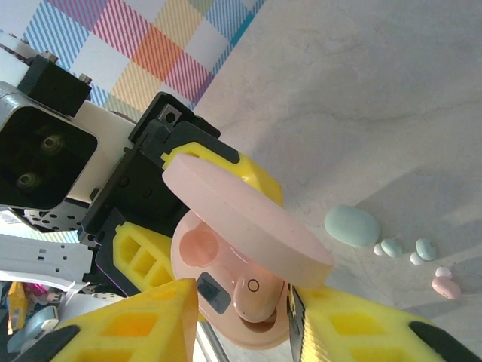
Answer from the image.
**Question:** lateral delta fingertips to the pink earbud seen at x=258, y=289
Use cm. Number only. Use signs: + is right.
**Answer:** 0.5

**Question:** The pink earbud seen at x=258, y=289 — depth in cm? Number only.
**Answer:** 9.4

